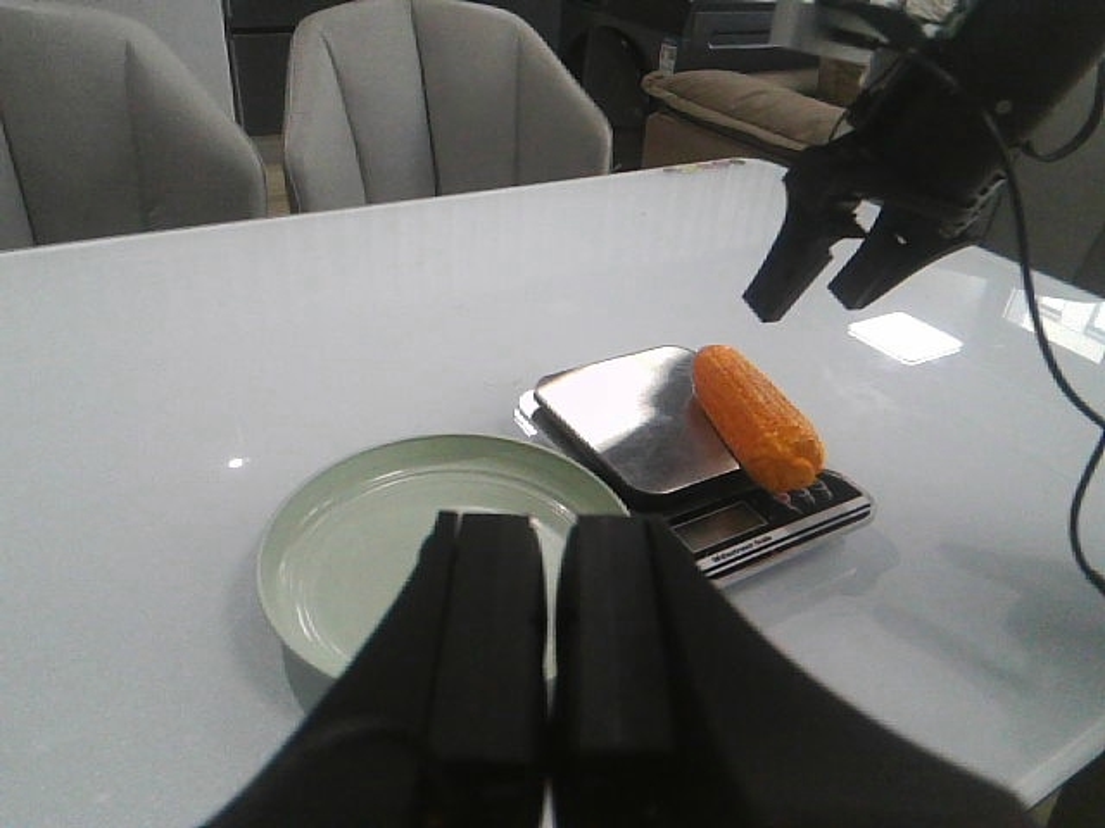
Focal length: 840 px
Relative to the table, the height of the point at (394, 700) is 27.4 centimeters.
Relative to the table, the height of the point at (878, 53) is 27.2 centimeters.
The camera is 33.7 centimeters above the table.
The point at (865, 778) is 28.1 centimeters above the table.
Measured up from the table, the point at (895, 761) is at 28.0 centimeters.
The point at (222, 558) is 0.0 centimeters above the table.
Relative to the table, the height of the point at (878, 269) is 16.2 centimeters.
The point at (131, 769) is 0.0 centimeters above the table.
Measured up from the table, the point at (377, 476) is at 1.8 centimeters.
